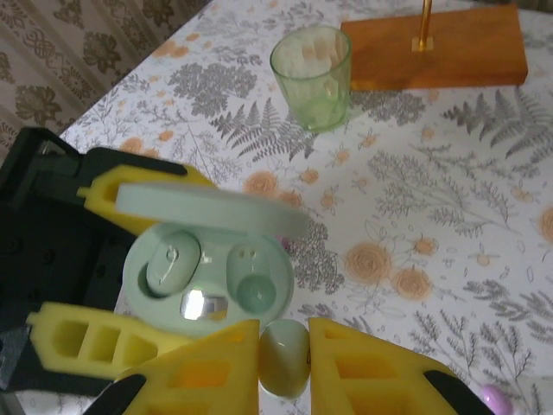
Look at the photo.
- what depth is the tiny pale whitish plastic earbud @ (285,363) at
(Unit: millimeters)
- Looking through the camera, the tiny pale whitish plastic earbud @ (285,363) is about 85 millimeters away.
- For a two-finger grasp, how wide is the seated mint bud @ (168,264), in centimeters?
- The real-world width of the seated mint bud @ (168,264) is close to 1.5 centimeters.
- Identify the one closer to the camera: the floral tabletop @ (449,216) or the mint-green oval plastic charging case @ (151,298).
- Depth-wise, of the floral tabletop @ (449,216) and the mint-green oval plastic charging case @ (151,298), the nearer is the mint-green oval plastic charging case.
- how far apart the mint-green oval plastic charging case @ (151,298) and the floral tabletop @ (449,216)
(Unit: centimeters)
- The floral tabletop @ (449,216) lies at a distance from the mint-green oval plastic charging case @ (151,298) of about 28.9 centimeters.
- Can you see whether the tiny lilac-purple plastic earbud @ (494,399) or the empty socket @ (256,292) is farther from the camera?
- Seen from the camera, of the tiny lilac-purple plastic earbud @ (494,399) and the empty socket @ (256,292) the further one is the tiny lilac-purple plastic earbud.
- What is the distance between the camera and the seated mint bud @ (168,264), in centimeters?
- Relative to the camera, the seated mint bud @ (168,264) sits at a depth of 11.3 centimeters.
